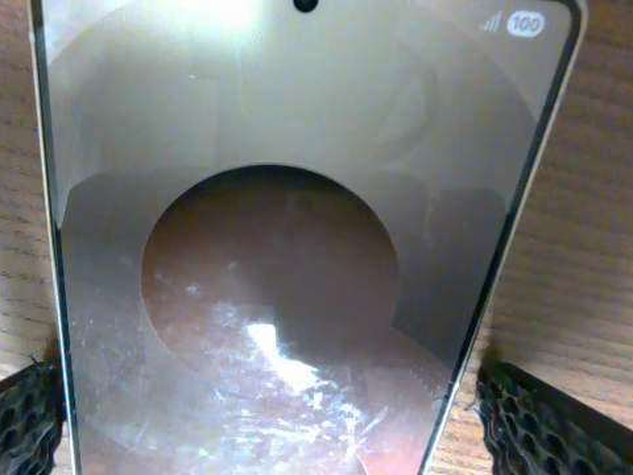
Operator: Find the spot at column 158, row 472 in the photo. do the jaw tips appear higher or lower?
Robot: Higher.
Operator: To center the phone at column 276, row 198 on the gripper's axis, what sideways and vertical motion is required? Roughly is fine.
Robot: Right: 0 centimetres / up: 5 centimetres.
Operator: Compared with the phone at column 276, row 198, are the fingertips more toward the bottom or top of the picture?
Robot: Bottom.
